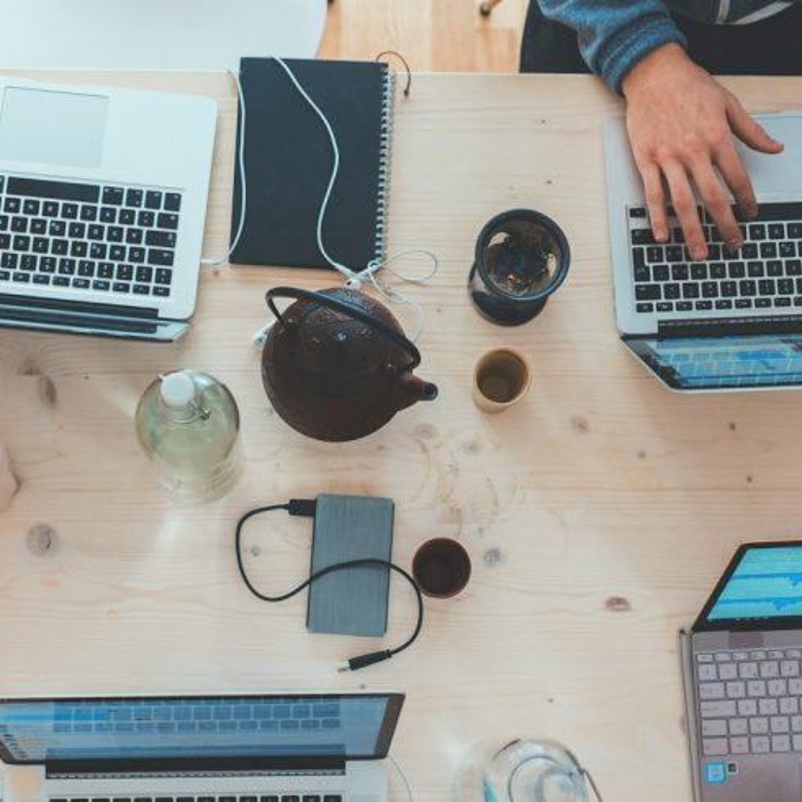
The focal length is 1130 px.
(1) 20 cm: is the black notebook near (310, 162) wider than that? Reply YES or NO.
Solution: NO
(2) how far apart the white charging cable near (321, 216) and the macbook laptop near (779, 275)
Use centimetres. Roughly is fine.
Solution: 43 cm
(3) Compute the depth of the macbook laptop near (779, 275) in camera coordinates. Use centimetres. Roughly is fine.
Solution: 104 cm
